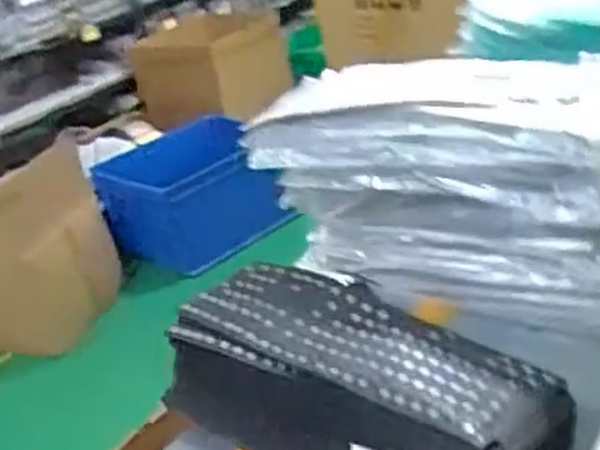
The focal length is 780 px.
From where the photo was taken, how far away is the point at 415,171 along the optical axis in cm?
89.7

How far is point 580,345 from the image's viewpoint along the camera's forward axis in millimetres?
914

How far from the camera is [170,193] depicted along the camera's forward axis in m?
2.706

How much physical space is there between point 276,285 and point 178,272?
6.029 ft

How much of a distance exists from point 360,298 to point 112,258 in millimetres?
2011

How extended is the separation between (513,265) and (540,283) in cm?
3.9

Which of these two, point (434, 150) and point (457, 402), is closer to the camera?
point (457, 402)

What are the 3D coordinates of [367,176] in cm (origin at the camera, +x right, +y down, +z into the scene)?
(8.1, -5.8, 93.6)

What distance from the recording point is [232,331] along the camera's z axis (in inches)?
33.51

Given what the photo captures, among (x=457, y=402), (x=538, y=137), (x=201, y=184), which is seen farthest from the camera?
(x=201, y=184)

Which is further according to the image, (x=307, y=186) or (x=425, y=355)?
(x=307, y=186)

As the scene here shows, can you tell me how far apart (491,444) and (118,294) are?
2263 millimetres

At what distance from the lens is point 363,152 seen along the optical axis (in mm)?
918

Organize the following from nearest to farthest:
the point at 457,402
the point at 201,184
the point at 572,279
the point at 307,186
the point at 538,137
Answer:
the point at 457,402 → the point at 538,137 → the point at 572,279 → the point at 307,186 → the point at 201,184

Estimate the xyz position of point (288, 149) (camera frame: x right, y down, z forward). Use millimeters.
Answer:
(-10, -90, 966)

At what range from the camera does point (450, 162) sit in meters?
0.870

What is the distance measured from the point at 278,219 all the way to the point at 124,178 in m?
0.566

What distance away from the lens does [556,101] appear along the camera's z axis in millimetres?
866

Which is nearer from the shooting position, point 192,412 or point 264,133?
point 192,412

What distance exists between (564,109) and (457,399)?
379 mm

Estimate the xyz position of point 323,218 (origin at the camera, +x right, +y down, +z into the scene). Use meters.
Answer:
(0.033, -0.008, 1.023)

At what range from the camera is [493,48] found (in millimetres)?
1095

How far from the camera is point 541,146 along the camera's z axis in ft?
2.626
